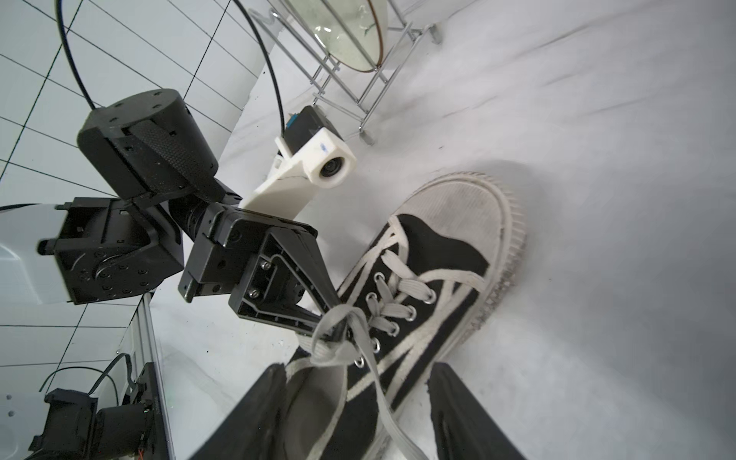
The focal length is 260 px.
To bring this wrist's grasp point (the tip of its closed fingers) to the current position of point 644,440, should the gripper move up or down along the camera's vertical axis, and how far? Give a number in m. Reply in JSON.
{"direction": "down", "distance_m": 0.041}

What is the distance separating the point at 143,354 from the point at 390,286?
0.59m

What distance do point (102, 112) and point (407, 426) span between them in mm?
295

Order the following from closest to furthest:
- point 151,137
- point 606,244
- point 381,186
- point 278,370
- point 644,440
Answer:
point 278,370
point 644,440
point 606,244
point 151,137
point 381,186

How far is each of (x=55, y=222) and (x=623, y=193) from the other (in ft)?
1.26

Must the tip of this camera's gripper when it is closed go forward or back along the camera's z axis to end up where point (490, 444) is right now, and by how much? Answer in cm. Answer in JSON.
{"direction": "back", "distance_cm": 3.5}

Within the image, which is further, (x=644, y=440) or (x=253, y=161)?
(x=253, y=161)

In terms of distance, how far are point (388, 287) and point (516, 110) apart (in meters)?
0.16

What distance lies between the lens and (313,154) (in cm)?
17.2

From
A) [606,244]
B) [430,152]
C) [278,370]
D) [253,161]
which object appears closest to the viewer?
[278,370]

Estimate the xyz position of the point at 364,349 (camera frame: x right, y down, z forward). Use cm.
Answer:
(0.4, 6.6, 15.2)

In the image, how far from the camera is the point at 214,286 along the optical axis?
165mm

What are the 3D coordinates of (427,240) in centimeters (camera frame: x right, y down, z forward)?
(4.6, 0.6, 17.2)

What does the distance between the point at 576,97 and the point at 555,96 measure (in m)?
0.01

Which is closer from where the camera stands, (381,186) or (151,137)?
(151,137)

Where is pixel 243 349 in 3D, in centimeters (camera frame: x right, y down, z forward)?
(-14.4, 13.9, 32.3)

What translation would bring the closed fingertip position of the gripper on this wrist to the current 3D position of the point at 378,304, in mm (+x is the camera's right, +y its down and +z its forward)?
(13, -3, 81)

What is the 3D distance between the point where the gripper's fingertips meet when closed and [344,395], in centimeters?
8.6

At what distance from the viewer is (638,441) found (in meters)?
0.12

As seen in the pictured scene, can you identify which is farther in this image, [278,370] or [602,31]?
[602,31]

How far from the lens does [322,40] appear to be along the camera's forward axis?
0.29m

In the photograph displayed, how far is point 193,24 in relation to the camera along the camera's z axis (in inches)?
19.94

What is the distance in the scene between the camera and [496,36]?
0.23 metres

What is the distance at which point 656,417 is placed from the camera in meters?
0.12

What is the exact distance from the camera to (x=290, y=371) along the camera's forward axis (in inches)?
6.79

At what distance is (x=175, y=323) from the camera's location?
46.5 centimetres

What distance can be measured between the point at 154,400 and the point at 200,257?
42.0 centimetres
